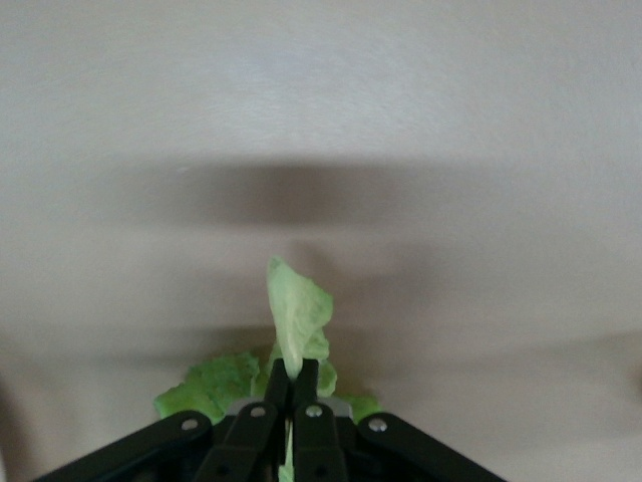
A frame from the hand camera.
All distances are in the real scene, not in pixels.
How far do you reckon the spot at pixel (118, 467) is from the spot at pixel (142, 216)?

About 11.6 cm.

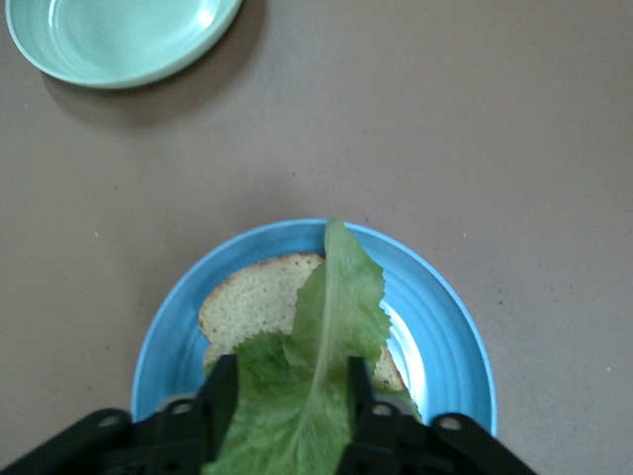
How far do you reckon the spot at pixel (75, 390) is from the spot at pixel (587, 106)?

About 38.9 cm.

